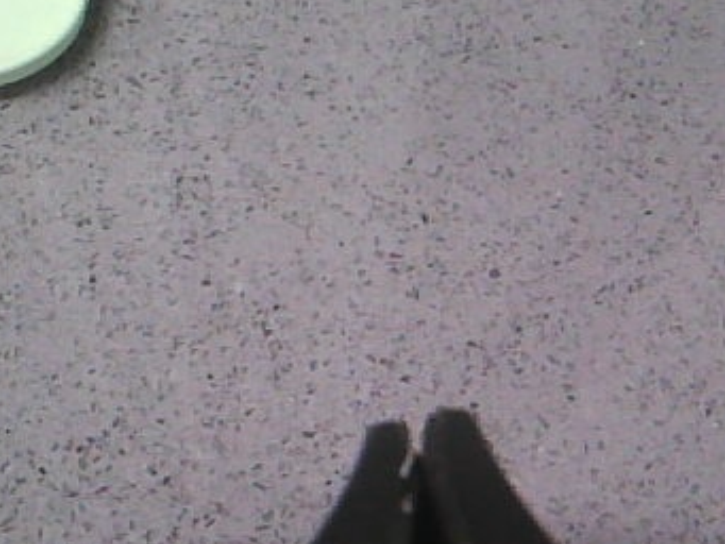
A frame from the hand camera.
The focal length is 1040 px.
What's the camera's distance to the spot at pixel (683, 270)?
308 millimeters or so.
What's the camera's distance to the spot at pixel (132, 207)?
301 millimeters or so.
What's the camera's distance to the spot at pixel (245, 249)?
298 millimeters or so.
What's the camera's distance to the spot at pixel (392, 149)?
320 millimeters or so.
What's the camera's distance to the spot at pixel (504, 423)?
280 millimeters or so.
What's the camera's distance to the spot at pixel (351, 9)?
346 millimeters or so.
